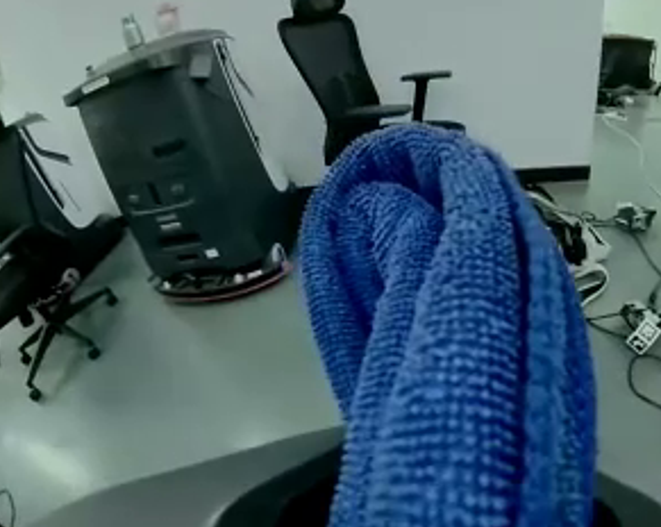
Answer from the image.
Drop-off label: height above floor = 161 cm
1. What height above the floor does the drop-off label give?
The label gives a height of 161 cm above the floor.
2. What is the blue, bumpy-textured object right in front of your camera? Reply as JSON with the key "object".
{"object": "cloth"}
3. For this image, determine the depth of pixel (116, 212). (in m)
2.42 m
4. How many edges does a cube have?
A cube has 12 edges.
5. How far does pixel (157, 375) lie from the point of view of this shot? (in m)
1.32 m
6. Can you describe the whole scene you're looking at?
I'm in a room with a grey floor and pale walls, with a folded fabric item filling much of the view up close. Behind it are black office chairs and a large dark bin-like unit with a few items on top. Cables and small pieces of equipment lie on the floor to the right.
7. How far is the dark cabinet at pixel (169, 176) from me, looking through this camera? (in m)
1.28 m
